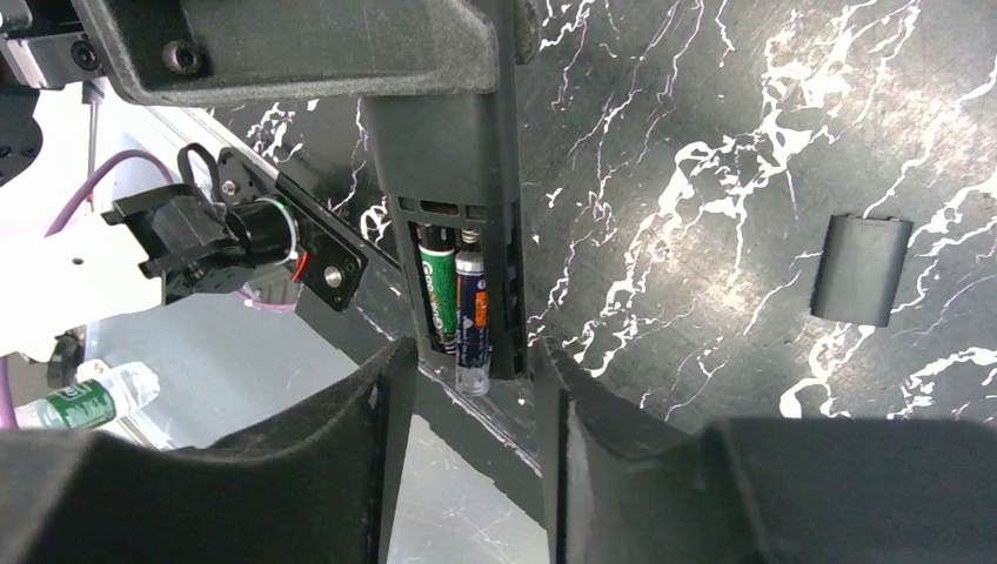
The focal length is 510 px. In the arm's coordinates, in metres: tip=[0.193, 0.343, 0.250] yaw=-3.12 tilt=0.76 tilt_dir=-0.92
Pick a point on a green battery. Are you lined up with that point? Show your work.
Green battery: at (437, 241)
Where the gripper would land if it went straight down: (472, 347)
Gap right in the image ≈ -0.005 m
Gap up in the image ≈ 0.032 m
Image right, in the arm's axes = (cos(yaw), sin(yaw)) = (cos(-3.12), sin(-3.12)) = (-1.000, -0.022)
Image up, in the arm's axes = (-sin(yaw), cos(yaw)) = (0.022, -1.000)
Move = gap right × image right + gap up × image up = -0.005 × (-1.000, -0.022) + 0.032 × (0.022, -1.000) = (0.006, -0.032) m
New position = tip + move = (0.193, 0.343) + (0.006, -0.032) = (0.199, 0.311) m
Length of the move = √(0.006² + (-0.032)²) = 0.033 m
Lined up (within 0.02 m)? 0.033 ≥ 0.02, so no
